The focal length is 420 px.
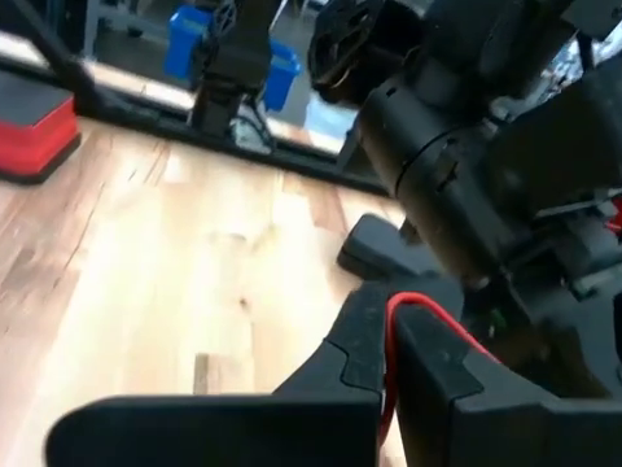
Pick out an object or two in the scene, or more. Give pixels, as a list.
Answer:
- reddish-orange cord (408,297)

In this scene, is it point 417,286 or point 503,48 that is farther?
point 503,48

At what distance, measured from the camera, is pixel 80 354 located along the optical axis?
286 mm

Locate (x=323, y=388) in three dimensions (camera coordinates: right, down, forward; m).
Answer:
(0.002, 0.022, 0.059)

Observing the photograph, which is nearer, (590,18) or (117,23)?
(590,18)

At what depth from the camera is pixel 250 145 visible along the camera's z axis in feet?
1.912

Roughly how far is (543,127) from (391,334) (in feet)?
0.311

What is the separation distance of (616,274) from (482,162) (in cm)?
6.2

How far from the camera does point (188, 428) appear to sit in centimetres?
3.6

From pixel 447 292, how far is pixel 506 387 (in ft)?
0.194

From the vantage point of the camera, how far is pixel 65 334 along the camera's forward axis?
0.294 m

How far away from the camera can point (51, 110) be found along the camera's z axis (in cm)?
40.9

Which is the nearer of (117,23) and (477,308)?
(477,308)

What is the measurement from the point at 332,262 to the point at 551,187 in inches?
13.63

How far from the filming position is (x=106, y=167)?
459mm

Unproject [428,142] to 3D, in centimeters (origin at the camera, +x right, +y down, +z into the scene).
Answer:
(5.2, -4.0, 18.1)

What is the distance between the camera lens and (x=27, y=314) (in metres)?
0.296

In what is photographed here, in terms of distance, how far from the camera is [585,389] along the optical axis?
5.04 inches
